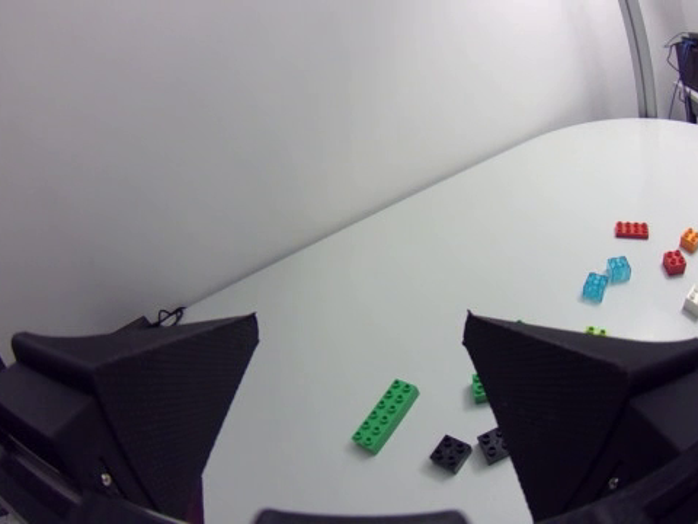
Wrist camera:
[request] depth from camera for the point at (306, 406)
Reply in plain English.
[reply] Maybe 43.5 cm.
[request] The point at (438, 121) — depth? Reply in plain English.
[reply] 77.0 cm from the camera.
[request] At what distance from the camera does the point at (282, 319) appear? Reply in plain English.
[reply] 62.7 cm.
[request] Work out how far the point at (409, 88) is from the point at (282, 319). Reply in plain English.
[reply] It comes to 60.4 cm.
